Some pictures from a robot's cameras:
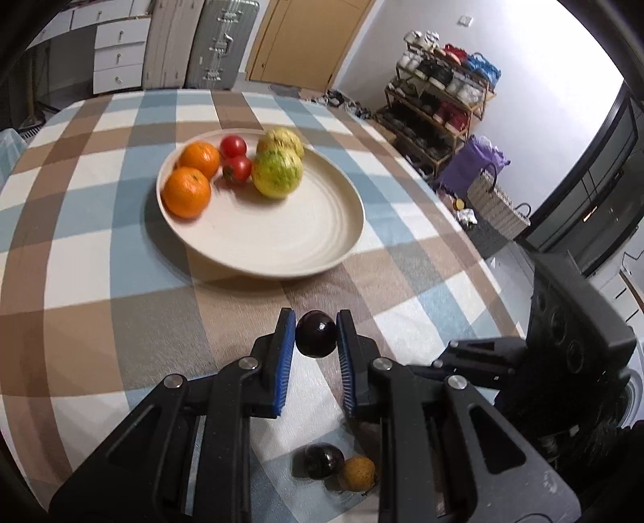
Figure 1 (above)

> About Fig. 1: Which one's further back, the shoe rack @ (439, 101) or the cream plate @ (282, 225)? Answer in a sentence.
Seen from the camera, of the shoe rack @ (439, 101) and the cream plate @ (282, 225) the further one is the shoe rack.
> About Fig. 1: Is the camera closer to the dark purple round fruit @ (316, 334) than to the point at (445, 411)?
no
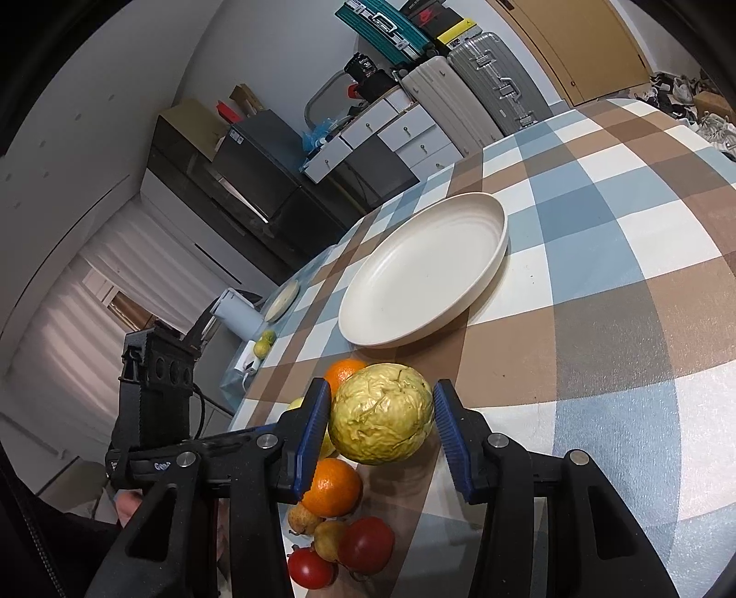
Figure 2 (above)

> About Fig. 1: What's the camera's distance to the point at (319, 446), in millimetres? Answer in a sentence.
Measured from the camera, the point at (319, 446) is 112 millimeters away.
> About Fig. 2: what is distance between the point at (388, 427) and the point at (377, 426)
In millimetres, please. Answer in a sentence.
The straight-line distance between the point at (388, 427) and the point at (377, 426) is 4 millimeters.
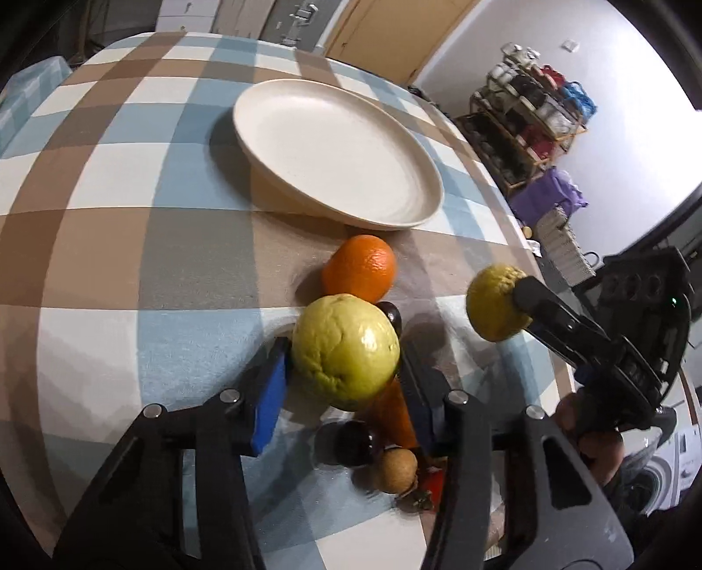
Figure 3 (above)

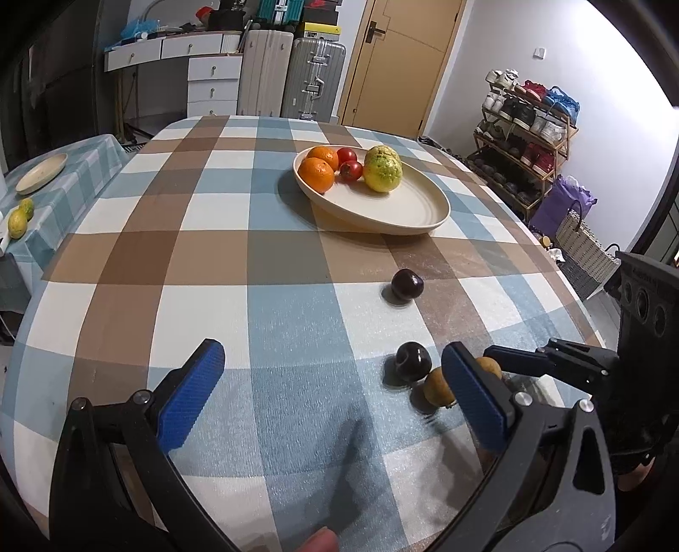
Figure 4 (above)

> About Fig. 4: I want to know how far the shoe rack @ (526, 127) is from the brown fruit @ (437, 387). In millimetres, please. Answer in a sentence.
As the crow flies, the shoe rack @ (526, 127) to the brown fruit @ (437, 387) is 1755 millimeters.
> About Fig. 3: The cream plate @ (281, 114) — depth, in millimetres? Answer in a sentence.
As far as I can tell, the cream plate @ (281, 114) is 213 millimeters from the camera.
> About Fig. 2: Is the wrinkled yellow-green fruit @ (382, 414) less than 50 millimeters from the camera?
no
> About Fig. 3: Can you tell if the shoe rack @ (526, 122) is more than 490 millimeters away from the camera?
yes
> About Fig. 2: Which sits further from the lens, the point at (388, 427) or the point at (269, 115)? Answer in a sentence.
Of the point at (269, 115) and the point at (388, 427), the one with the larger depth is the point at (269, 115).
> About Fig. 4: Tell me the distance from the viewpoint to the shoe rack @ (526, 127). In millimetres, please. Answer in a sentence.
Along the camera's viewing axis, the shoe rack @ (526, 127) is 1108 millimeters out.
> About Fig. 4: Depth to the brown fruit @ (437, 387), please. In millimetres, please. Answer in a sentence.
The brown fruit @ (437, 387) has a depth from the camera of 136 millimeters.
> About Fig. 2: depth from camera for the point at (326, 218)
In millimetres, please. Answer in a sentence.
Seen from the camera, the point at (326, 218) lies at a depth of 2107 millimeters.
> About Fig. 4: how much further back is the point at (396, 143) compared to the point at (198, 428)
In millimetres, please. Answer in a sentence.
Relative to the point at (198, 428), the point at (396, 143) is further back by 436 millimeters.
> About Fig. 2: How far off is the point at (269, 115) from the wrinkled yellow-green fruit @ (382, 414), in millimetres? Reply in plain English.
Straight-line distance, the wrinkled yellow-green fruit @ (382, 414) to the point at (269, 115): 2664 millimeters.
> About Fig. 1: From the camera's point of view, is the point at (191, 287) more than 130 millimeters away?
yes
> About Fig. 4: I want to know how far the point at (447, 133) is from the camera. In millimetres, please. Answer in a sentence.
The camera is separated from the point at (447, 133) by 2169 millimeters.
